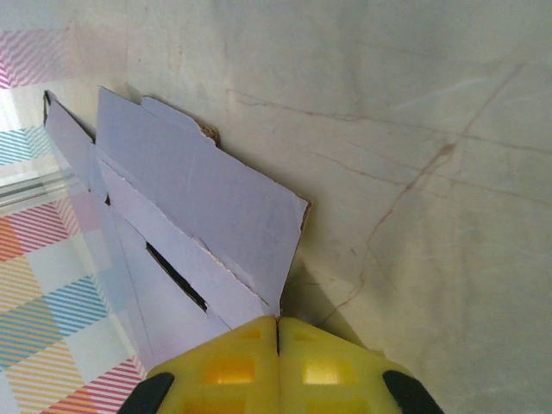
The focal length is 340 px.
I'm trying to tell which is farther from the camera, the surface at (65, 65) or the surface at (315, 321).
the surface at (65, 65)
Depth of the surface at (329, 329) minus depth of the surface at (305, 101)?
The surface at (329, 329) is 24 millimeters farther back.
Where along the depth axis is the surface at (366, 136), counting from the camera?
About 62 millimeters from the camera.
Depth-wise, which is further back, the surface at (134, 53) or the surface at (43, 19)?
Farther: the surface at (43, 19)
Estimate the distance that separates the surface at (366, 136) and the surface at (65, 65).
It comes to 216 millimeters.
